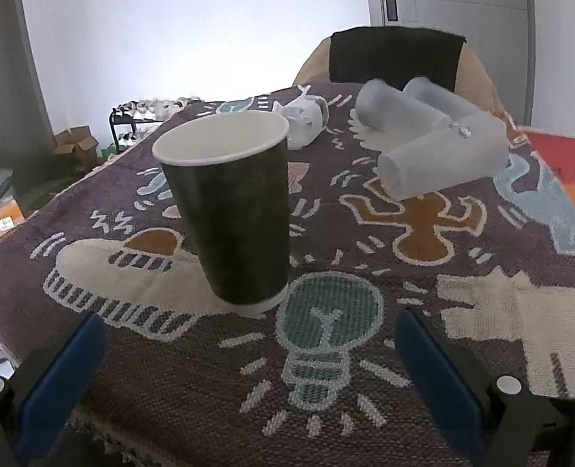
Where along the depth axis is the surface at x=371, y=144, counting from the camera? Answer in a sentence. From the lens, the surface at x=371, y=144 is about 54.4cm away.
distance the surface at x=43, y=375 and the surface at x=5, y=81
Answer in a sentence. The 3D distance between the surface at x=43, y=375 and the surface at x=5, y=81 comes to 300.7cm.
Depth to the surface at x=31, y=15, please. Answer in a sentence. The surface at x=31, y=15 sits 199.7cm from the camera.
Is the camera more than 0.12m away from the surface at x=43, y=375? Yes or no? no
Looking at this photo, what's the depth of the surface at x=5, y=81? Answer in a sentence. Seen from the camera, the surface at x=5, y=81 lies at a depth of 195.6cm.
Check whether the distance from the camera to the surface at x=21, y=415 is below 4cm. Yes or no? no
